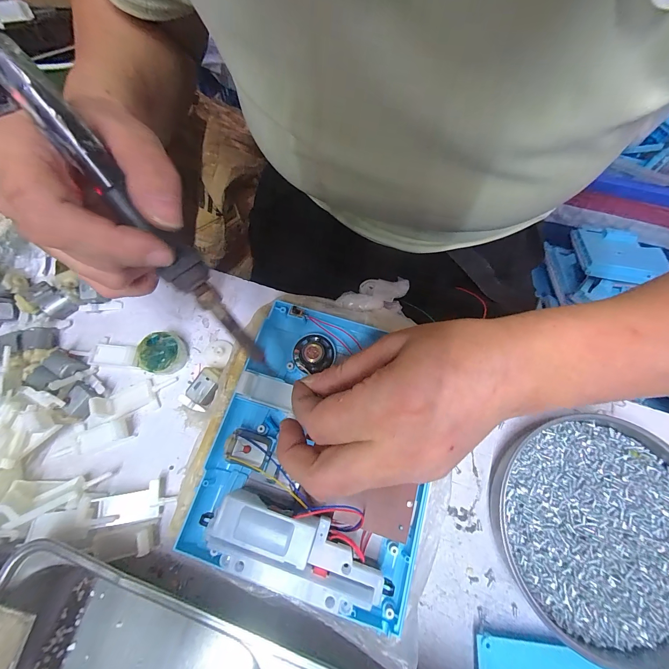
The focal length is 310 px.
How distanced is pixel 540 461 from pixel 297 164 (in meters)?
0.277

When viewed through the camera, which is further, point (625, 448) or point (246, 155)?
point (246, 155)

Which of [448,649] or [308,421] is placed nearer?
[308,421]

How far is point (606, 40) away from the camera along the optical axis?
0.428 feet

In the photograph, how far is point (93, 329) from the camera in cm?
26.5

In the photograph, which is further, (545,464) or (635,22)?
(545,464)

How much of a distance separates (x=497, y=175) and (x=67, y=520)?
13.62 inches

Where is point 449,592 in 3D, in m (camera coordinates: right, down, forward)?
(0.076, 0.170, 0.204)

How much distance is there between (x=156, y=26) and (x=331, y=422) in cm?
35.4

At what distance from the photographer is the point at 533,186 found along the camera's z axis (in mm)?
191

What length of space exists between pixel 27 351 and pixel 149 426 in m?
0.110

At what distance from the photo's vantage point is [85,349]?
0.258 metres

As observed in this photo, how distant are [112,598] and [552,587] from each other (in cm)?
28.3

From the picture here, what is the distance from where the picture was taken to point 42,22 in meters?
0.396

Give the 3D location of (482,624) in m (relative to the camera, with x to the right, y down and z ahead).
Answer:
(0.094, 0.185, 0.198)

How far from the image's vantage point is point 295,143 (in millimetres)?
207

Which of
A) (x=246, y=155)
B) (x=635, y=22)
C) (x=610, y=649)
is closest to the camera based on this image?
(x=635, y=22)

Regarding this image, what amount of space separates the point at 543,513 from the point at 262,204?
396mm

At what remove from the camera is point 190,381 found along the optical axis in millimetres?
249

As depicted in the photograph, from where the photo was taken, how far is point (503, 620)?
19.8 centimetres

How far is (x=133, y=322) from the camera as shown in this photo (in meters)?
0.265

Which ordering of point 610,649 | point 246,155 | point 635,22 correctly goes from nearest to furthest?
point 635,22 → point 610,649 → point 246,155

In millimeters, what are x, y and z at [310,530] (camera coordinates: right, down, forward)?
(-12, 99, 156)
